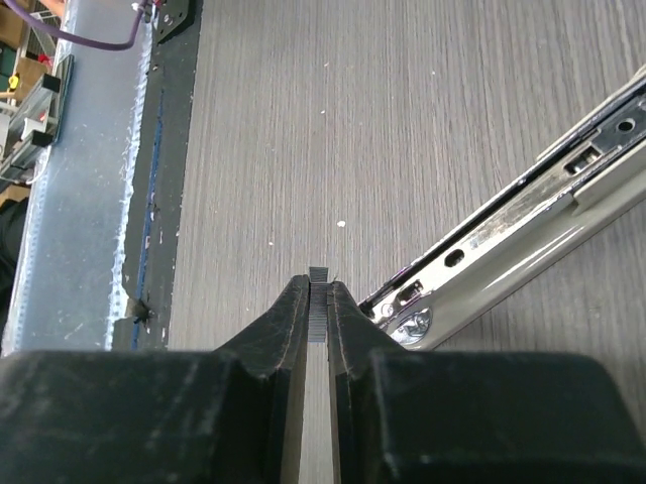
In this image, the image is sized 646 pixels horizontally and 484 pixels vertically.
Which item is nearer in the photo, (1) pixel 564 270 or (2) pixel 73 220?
(1) pixel 564 270

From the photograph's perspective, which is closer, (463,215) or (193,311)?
(463,215)

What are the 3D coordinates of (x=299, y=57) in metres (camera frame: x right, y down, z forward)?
(-0.018, -0.134, 0.288)

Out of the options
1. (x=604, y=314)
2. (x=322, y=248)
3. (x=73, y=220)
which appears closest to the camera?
(x=604, y=314)

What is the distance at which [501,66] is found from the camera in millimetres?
186

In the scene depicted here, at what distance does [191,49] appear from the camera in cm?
40.6

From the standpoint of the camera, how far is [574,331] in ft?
0.491

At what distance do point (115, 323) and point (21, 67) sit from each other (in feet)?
10.471

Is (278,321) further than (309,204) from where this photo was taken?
No

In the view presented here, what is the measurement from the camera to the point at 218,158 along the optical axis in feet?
1.105

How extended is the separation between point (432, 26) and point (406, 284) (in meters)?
0.149

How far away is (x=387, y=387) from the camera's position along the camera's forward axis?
0.037 meters

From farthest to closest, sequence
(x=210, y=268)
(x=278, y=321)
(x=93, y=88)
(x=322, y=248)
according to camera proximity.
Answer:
(x=93, y=88), (x=210, y=268), (x=322, y=248), (x=278, y=321)

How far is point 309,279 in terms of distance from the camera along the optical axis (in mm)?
146

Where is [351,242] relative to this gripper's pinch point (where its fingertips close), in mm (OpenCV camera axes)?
(18, -17, 78)

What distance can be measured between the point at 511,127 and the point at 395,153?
6.1 centimetres

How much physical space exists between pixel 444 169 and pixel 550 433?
0.590ft

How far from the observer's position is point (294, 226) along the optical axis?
0.261 m

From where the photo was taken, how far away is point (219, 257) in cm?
31.2

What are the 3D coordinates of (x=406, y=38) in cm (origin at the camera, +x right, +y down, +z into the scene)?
(4.7, -11.7, 22.6)

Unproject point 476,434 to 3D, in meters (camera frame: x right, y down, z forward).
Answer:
(0.012, 0.015, 0.030)

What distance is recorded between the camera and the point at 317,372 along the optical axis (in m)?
0.229

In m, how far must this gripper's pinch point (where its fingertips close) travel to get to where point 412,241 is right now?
0.074

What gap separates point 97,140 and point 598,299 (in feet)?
1.974

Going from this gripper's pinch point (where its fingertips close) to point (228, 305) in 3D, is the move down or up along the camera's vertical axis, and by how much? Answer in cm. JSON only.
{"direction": "down", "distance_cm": 2.9}

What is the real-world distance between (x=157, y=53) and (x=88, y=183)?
21.0cm

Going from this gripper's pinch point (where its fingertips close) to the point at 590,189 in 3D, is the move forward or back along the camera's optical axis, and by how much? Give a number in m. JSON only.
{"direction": "back", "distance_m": 0.019}
